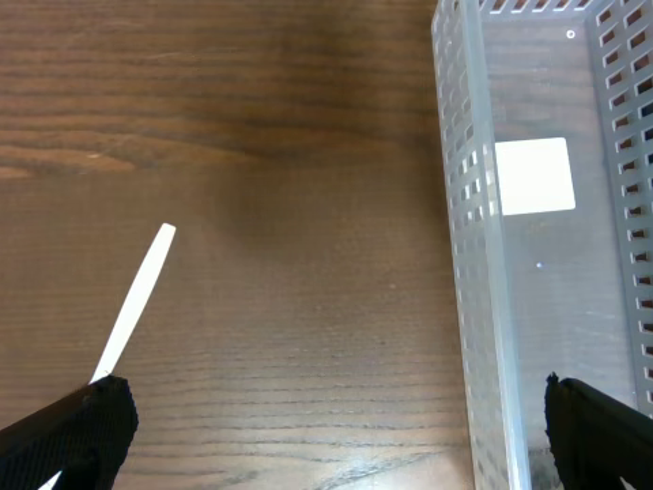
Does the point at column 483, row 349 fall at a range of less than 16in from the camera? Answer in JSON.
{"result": true}
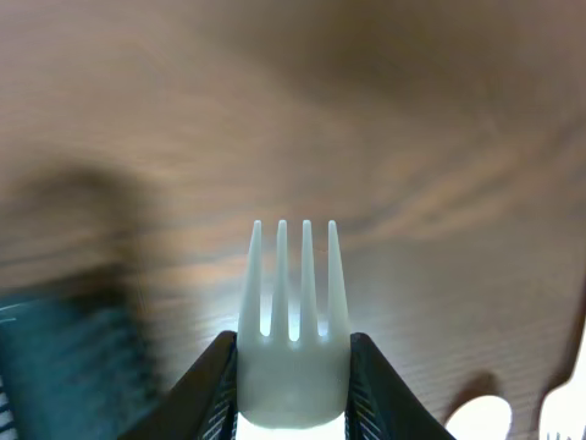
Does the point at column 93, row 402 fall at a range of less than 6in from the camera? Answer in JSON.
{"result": false}
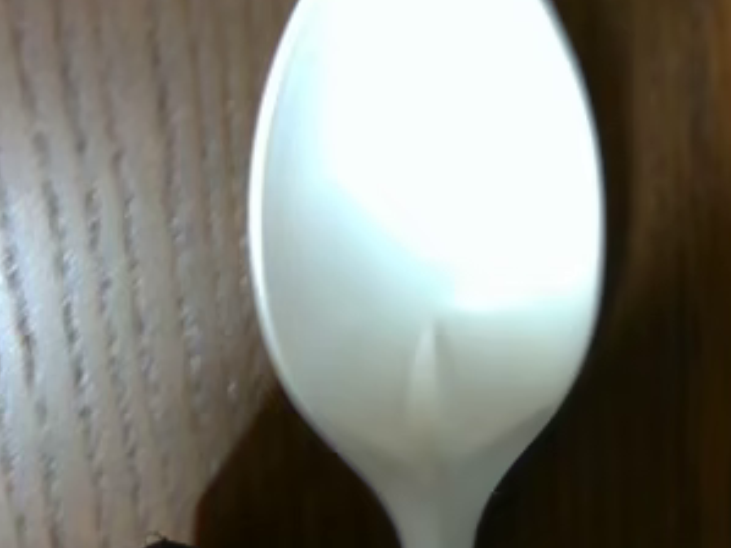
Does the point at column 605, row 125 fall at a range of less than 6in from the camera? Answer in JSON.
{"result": true}
